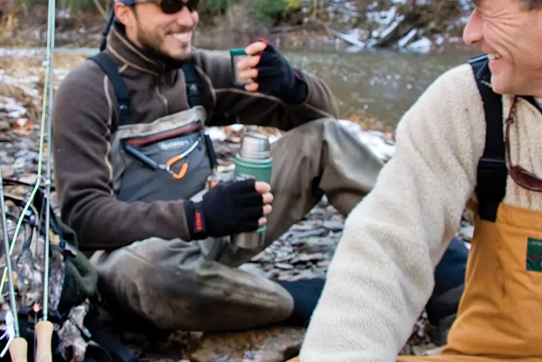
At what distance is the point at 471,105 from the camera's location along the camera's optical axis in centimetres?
221

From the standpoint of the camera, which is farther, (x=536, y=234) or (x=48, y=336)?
(x=48, y=336)

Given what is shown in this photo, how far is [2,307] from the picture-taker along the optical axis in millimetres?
2948

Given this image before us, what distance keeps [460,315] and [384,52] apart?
29.8 metres

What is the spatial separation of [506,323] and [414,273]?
33cm

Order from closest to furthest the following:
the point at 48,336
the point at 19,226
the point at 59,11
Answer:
the point at 48,336 < the point at 19,226 < the point at 59,11

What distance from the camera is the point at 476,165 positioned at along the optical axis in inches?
86.3

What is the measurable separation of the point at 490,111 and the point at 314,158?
6.44ft

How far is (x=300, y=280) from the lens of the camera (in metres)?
4.09

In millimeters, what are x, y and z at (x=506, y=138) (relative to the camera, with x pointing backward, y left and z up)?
(-2173, -623, 113)

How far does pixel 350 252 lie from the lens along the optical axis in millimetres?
2065

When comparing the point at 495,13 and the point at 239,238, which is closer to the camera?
the point at 495,13

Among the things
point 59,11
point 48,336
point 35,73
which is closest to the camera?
point 48,336

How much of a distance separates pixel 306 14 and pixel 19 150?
3494cm

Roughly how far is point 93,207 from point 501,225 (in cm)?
198

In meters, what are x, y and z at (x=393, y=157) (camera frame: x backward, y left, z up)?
(-2.23, -0.33, 0.06)

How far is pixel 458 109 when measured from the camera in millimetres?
2208

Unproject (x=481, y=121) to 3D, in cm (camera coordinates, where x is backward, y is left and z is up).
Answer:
(-219, -56, 16)

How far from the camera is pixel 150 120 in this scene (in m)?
3.95

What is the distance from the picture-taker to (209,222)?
3.42m

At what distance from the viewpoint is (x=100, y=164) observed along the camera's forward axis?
366cm

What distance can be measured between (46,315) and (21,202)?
2.43ft

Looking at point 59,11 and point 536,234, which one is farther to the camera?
point 59,11
